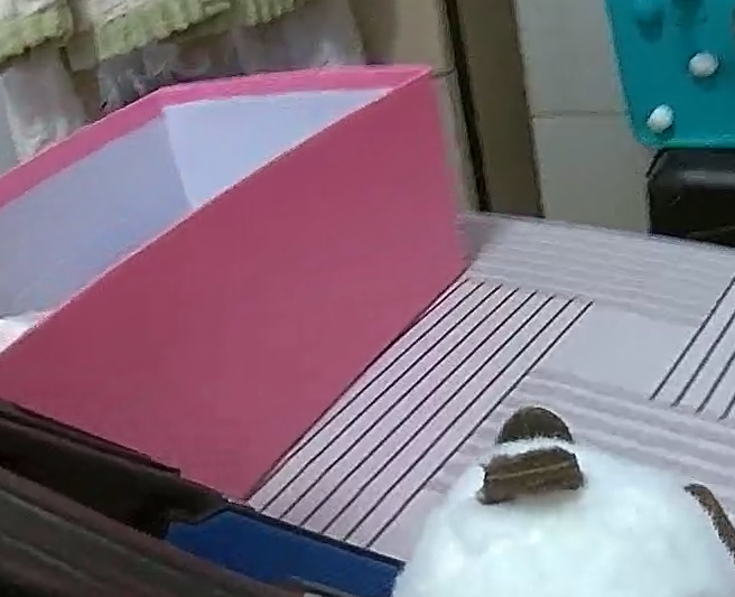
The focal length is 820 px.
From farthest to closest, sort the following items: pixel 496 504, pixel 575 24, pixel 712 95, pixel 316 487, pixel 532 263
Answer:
pixel 575 24 > pixel 712 95 > pixel 532 263 > pixel 316 487 > pixel 496 504

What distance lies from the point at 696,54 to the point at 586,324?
1.825 ft

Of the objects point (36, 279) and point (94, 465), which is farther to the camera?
point (36, 279)

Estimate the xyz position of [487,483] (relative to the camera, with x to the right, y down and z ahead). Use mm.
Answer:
(19, 29, 130)

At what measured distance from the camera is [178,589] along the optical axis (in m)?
0.077

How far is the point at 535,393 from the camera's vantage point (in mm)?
327

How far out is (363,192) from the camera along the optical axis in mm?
348

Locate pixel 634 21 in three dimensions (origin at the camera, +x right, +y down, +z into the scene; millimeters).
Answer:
(258, -296, 803)

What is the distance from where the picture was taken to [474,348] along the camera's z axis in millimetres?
365

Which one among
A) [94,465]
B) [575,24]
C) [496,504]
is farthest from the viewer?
[575,24]

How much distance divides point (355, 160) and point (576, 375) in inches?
4.96

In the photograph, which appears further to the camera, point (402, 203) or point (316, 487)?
point (402, 203)

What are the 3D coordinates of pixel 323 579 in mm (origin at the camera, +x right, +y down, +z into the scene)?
(-10, 54, 158)

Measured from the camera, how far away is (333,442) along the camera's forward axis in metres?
0.328

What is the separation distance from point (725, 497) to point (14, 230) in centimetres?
37.0

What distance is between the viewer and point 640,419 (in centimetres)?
29.9

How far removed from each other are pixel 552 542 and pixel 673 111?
811mm

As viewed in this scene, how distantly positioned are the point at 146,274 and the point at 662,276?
245mm

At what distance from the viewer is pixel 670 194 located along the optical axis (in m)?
0.834

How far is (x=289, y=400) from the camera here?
0.325m

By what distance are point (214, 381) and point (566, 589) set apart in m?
0.196

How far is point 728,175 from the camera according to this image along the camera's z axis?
31.57 inches

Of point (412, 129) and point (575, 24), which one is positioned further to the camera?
point (575, 24)
